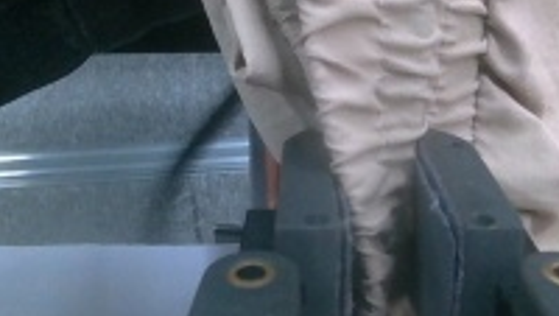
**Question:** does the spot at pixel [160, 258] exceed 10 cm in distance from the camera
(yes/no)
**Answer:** Yes.

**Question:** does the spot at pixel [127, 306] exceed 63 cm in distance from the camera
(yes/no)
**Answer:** No.

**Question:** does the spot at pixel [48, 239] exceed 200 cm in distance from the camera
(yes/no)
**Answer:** No.

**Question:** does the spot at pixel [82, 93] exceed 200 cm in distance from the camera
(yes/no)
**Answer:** No.

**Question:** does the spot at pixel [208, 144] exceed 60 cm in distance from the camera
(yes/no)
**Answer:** Yes.

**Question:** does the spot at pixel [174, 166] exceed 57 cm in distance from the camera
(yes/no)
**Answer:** Yes.

